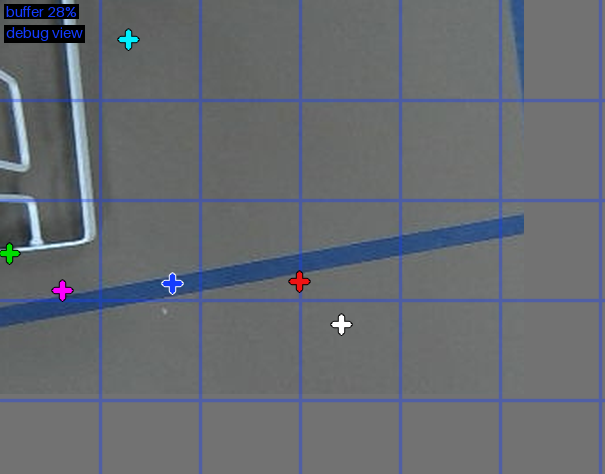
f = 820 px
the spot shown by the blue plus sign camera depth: 42.6 cm
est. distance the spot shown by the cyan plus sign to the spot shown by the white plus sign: 18.1 cm
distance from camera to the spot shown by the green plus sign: 43.0 cm
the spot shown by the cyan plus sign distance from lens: 42.8 cm
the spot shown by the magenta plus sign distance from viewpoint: 43.0 cm
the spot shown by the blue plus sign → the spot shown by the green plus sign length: 8.4 cm
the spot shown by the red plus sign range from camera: 42.2 cm
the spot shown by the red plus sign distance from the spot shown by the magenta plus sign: 12.2 cm
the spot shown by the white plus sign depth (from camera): 42.1 cm
